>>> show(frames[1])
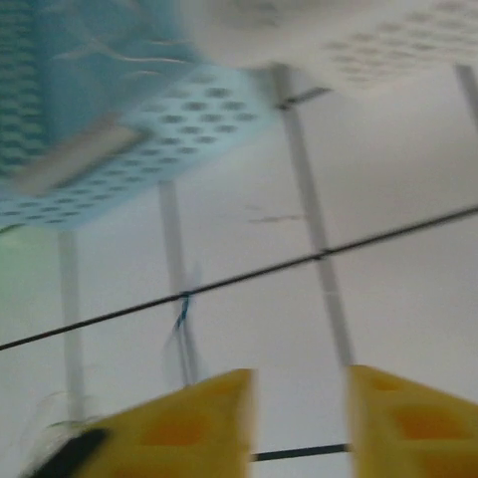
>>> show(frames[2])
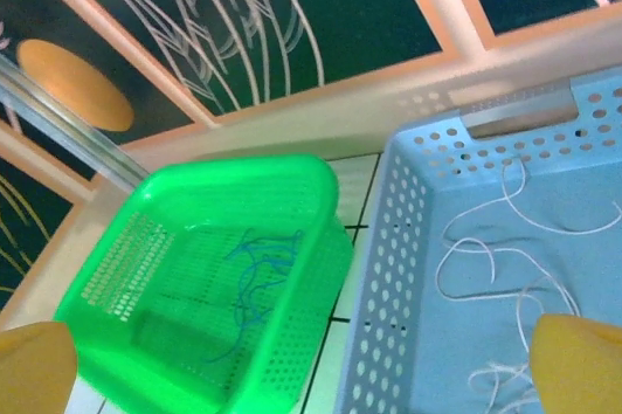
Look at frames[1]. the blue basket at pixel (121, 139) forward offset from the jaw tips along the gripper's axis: 13.0 cm
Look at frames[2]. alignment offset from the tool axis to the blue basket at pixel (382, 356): 6.5 cm right / 19.0 cm down
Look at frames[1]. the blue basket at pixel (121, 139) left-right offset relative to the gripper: 8.7 cm left
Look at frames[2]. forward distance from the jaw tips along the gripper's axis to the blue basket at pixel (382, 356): 16.8 cm
